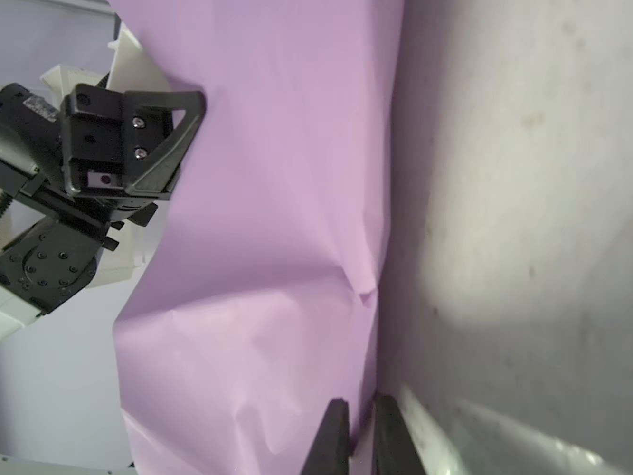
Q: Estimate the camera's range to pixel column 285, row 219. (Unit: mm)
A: Its depth is about 127 millimetres.
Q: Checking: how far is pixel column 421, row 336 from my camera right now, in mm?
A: I'd estimate 94 millimetres.
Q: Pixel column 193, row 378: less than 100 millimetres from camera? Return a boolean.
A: false
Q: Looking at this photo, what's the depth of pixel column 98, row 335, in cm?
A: Close to 71.6 centimetres.
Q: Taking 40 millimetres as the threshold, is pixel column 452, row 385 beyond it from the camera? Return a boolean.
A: true
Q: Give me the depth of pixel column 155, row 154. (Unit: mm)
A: Estimated at 226 millimetres.
